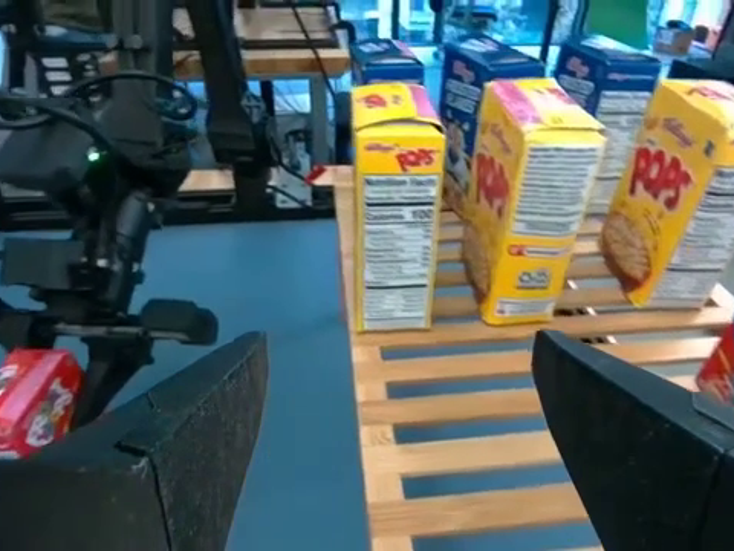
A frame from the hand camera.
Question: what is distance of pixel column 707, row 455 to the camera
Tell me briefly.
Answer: Depth: 62 millimetres.

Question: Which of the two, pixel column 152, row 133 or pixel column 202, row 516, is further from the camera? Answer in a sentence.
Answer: It's pixel column 152, row 133.

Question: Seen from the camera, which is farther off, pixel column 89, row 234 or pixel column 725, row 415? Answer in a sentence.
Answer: Pixel column 89, row 234 sits farther back.

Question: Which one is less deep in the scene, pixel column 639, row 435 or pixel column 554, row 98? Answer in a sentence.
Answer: Pretty sure it's pixel column 639, row 435.

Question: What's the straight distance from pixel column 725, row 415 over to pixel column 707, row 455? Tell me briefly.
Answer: Approximately 11 millimetres.

